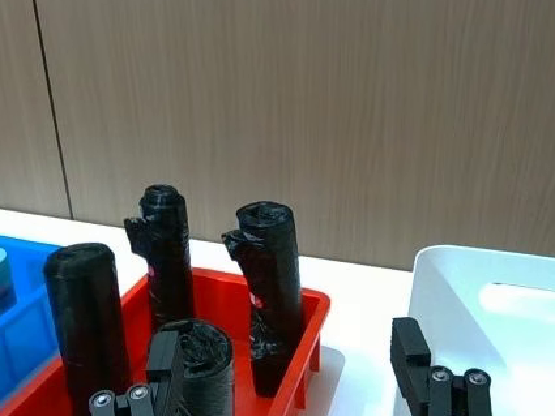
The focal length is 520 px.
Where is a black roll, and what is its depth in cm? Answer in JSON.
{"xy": [81, 273], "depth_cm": 32.6}
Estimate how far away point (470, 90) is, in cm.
53.4
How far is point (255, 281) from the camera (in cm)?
40.4
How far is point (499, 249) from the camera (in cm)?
58.7
